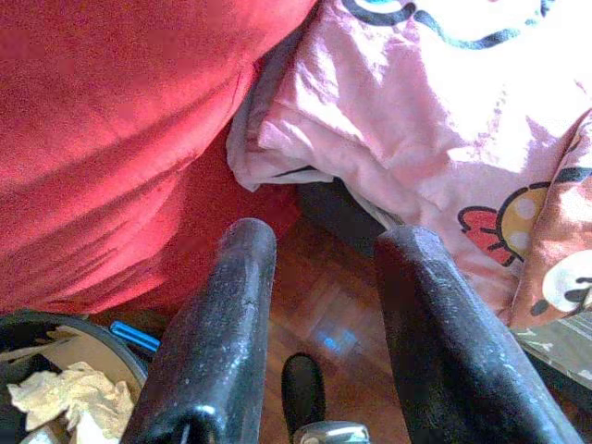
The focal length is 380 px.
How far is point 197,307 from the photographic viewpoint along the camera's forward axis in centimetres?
6.5

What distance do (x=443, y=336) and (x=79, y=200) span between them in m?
0.195

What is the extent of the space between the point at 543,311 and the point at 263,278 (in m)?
0.289

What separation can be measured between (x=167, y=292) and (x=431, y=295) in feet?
1.582

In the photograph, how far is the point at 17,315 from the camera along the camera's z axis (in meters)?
0.385

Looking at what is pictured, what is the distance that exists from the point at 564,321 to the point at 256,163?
34.7cm

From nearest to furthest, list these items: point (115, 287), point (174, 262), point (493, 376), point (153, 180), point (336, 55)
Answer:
point (493, 376)
point (153, 180)
point (336, 55)
point (115, 287)
point (174, 262)

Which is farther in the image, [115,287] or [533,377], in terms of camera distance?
[115,287]

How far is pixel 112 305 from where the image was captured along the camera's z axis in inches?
16.41

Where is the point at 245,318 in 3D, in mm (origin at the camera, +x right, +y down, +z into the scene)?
(-9, 17, 63)

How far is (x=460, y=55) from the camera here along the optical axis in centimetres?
28.0

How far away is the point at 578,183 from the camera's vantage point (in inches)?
9.77

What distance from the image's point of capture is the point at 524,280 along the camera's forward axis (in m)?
0.280

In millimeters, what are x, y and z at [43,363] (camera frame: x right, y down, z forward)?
(-348, 198, 509)

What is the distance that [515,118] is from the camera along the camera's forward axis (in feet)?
0.883

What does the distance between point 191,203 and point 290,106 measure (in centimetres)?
15.5

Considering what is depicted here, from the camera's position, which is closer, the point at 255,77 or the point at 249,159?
the point at 255,77

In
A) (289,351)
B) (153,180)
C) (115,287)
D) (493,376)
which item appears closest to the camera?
(493,376)

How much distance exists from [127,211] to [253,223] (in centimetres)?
19.5

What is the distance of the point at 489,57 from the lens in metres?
0.281

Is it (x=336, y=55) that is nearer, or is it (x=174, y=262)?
(x=336, y=55)

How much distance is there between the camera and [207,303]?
65 mm

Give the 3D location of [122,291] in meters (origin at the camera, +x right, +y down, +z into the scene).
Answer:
(-0.196, 0.081, 0.417)
